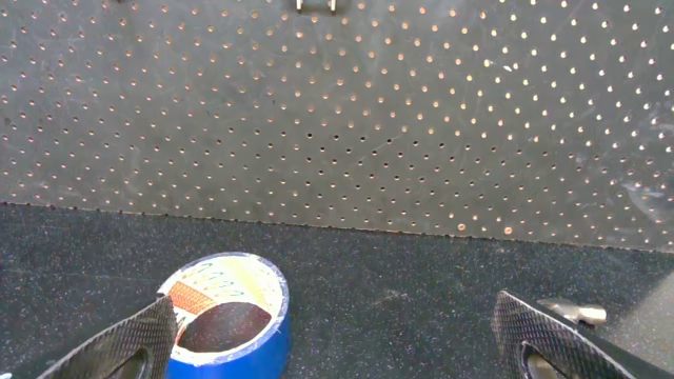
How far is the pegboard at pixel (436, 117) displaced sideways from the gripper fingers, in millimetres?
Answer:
right: 90mm
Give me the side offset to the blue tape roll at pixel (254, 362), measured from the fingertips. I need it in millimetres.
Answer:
left: 48mm
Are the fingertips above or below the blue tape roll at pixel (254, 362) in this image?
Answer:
above
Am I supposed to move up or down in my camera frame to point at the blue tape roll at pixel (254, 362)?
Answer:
down
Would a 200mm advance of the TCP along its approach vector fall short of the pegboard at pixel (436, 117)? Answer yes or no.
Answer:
yes
